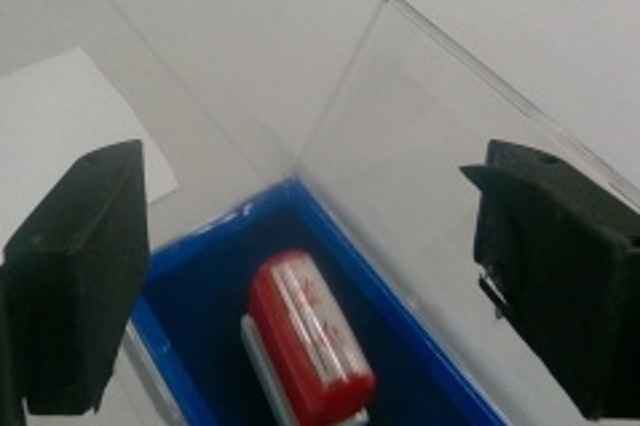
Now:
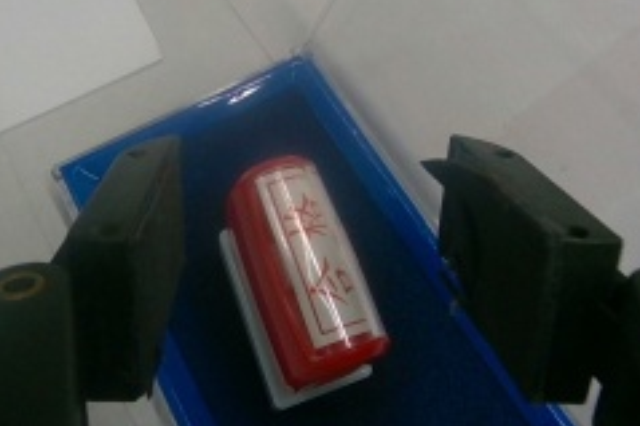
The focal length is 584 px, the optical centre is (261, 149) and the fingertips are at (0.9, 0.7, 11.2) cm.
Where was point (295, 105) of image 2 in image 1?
[291, 217]
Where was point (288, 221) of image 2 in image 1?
[296, 297]
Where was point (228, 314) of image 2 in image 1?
[253, 386]
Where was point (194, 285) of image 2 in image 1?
[222, 364]
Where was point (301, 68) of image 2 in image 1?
[292, 187]
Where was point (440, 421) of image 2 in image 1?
out of view
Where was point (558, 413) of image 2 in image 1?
out of view
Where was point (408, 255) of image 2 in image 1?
[391, 330]
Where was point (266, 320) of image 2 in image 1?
[283, 377]
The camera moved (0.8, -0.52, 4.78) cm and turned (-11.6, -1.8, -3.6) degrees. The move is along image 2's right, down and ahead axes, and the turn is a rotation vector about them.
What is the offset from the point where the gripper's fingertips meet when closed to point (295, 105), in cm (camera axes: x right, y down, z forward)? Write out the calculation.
In image 1: (291, 217)
Lens distortion: small
With the camera's turn undone = (291, 217) rotated by (11.6, 1.8, 3.6) degrees = (309, 101)
Shift in x = 309 − 295 = 14 px
Pixels from centre = 309 − 261 = 48 px
Depth = (focal length × move right − pixels from centre × move ahead) ÷ shift = (584 × 0.8 − 48 × 4.78) ÷ 14 = (467.2 − 229.44) ÷ 14 = 237.76 ÷ 14 = 17.0 cm
Right of the camera = (x − centre x) × depth ÷ focal length = (295 − 261) × 17.0 ÷ 584 = 1.0 cm
Down from the camera = (y − centre y) × depth ÷ focal length = (105 − 149) × 17.0 ÷ 584 = -1.3 cm
From the fingertips = (right, down, depth) − fingertips = (1.0, -1.3, 17.0) − (0.9, 0.7, 11.2) = (0.1, -2.0, 5.8) cm
Between the fingers? no
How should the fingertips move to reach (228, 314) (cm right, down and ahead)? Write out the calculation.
In image 1: (253, 386)
Lens distortion: small
With the camera's turn undone = (253, 386) rotated by (11.6, 1.8, 3.6) degrees = (261, 257)
Shift in y = 257 − 314 = -57 px
Pixels from centre = 257 − 149 = 108 px
Depth = (focal length × move down − pixels from centre × move ahead) ÷ shift = (584 × (-0.52) − 108 × 4.78) ÷ (-57) = (-303.68 − 516.24) ÷ (-57) = -819.92 ÷ (-57) = 14.4 cm
Right of the camera = (x − centre x) × depth ÷ focal length = (228 − 261) × 14.4 ÷ 584 = -0.8 cm
Down from the camera = (y − centre y) × depth ÷ focal length = (314 − 149) × 14.4 ÷ 584 = 4.1 cm
From the fingertips = (right, down, depth) − fingertips = (-0.8, 4.1, 14.4) − (0.9, 0.7, 11.2) = (-1.7, 3.4, 3.2) cm
Between the fingers? no
